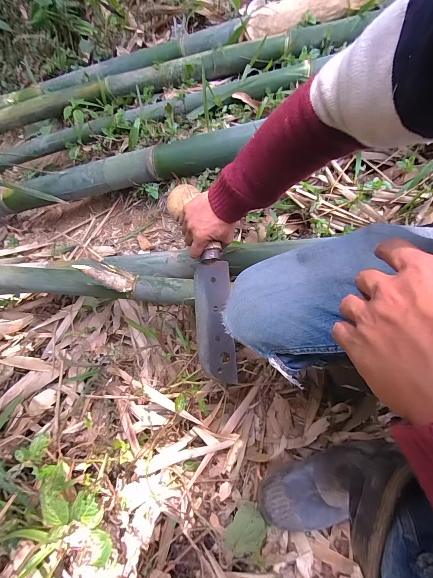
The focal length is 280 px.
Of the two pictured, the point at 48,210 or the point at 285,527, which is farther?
the point at 48,210

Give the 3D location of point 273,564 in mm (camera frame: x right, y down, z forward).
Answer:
(89, 434, 446)

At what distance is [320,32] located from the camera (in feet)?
2.650

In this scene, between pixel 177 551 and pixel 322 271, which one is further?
pixel 177 551

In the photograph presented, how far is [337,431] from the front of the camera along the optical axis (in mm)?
519

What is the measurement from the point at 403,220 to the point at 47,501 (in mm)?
817

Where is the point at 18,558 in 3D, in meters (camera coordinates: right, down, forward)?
(-0.290, 0.394, 0.413)

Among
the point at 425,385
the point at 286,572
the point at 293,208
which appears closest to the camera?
the point at 425,385

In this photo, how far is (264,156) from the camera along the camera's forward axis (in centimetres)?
37.1

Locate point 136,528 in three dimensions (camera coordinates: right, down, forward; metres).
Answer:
(-0.138, 0.412, 0.487)

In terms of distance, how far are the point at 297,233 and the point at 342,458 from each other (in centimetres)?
49.1

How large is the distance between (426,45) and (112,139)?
88.5 cm

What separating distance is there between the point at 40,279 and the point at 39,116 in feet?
2.727

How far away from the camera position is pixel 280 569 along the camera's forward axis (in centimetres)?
45.7

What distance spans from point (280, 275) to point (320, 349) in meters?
0.098

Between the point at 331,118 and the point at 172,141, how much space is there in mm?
585

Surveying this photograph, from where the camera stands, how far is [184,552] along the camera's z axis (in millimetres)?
462

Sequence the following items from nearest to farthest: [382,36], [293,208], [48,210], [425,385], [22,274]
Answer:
[425,385]
[382,36]
[22,274]
[293,208]
[48,210]

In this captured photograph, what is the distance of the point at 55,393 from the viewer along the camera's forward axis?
1.851 feet

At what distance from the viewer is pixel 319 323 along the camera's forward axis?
1.058 feet

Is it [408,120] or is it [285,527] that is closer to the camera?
[408,120]

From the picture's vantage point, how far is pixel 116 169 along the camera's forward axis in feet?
2.592

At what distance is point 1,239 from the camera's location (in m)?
0.971
